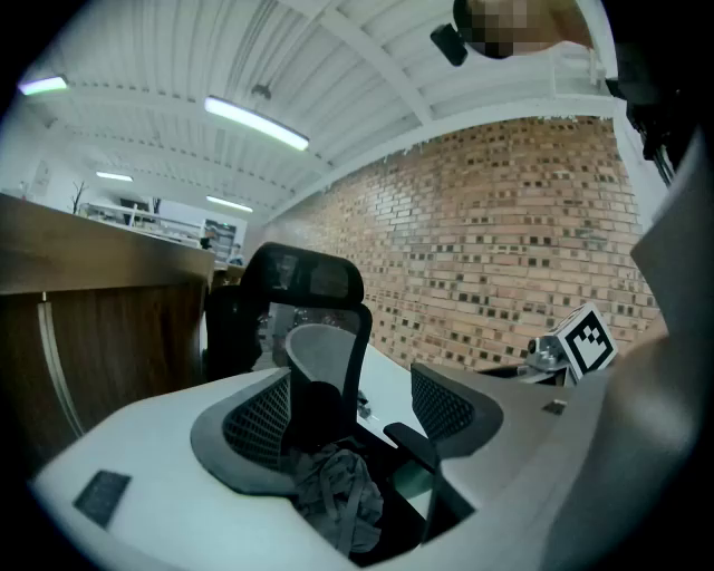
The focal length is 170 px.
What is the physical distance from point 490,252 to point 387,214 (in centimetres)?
93.7

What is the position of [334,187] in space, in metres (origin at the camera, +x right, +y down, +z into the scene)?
(-0.332, -1.431, 2.321)

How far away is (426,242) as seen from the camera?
3.862 feet

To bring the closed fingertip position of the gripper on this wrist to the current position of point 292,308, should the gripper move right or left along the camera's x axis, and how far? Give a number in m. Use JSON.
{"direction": "left", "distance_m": 0.209}

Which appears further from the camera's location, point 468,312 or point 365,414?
point 365,414

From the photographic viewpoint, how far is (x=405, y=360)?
3.805ft

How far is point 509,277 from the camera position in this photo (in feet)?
2.507

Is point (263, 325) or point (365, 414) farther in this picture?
point (365, 414)

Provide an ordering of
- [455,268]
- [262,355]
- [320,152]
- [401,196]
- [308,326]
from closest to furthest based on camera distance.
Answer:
[262,355] → [308,326] → [455,268] → [401,196] → [320,152]

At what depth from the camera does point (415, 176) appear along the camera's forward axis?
1313 millimetres

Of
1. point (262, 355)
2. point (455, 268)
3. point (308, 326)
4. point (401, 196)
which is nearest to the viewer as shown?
point (262, 355)

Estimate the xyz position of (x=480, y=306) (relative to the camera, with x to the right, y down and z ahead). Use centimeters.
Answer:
(73.3, 13.5, 86.6)

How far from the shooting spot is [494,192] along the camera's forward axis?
0.843 metres

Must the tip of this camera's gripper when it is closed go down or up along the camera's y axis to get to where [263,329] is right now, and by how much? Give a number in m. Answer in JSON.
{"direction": "down", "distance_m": 0.084}

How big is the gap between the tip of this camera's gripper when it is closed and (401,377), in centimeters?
123.0

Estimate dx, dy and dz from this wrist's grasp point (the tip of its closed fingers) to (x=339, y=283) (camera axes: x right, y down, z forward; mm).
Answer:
(-62, -52, 435)

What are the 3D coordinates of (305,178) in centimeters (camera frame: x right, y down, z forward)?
(-108.8, -222.3, 318.0)

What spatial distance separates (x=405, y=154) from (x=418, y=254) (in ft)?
3.652

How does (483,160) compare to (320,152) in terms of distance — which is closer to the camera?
(483,160)

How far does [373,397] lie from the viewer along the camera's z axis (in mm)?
1187

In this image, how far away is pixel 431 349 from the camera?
3.414 ft

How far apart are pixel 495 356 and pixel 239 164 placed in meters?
4.709

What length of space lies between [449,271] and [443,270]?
0.132ft

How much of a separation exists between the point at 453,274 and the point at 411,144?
4.650 feet

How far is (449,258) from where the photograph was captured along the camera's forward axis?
104.4cm

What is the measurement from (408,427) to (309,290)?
556 mm

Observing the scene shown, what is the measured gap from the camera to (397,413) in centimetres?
102.1
